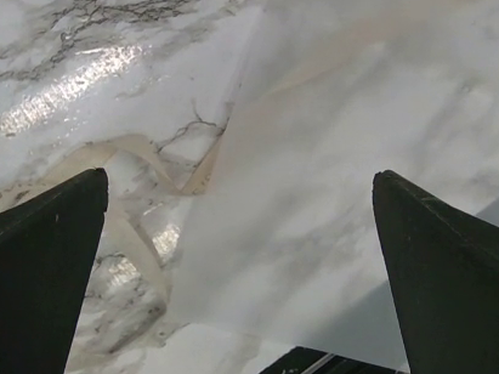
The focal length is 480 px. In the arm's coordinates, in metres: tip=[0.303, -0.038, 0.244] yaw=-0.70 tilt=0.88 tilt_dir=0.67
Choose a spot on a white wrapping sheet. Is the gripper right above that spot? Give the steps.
White wrapping sheet: pixel (389, 61)
Going straight down, the gripper lands at: (181, 141)
Offset right in the picture ≈ 0.177 m
Offset up in the picture ≈ 0.065 m
Picture right, in the arm's axes = (cos(yaw), sin(yaw)) = (cos(-0.70), sin(-0.70)) = (0.765, -0.644)
Picture up, in the arm's axes = (-sin(yaw), cos(yaw)) = (0.644, 0.765)
Move = offset right × picture right + offset up × picture up = 0.177 × (0.765, -0.644) + 0.065 × (0.644, 0.765) = (0.177, -0.064) m
New position = tip + move = (0.303, -0.038) + (0.177, -0.064) = (0.480, -0.102) m
Distance to move = √(0.177² + (-0.064)²) = 0.188 m
Lined up (within 0.02 m)? 0.188 ≥ 0.02, so no
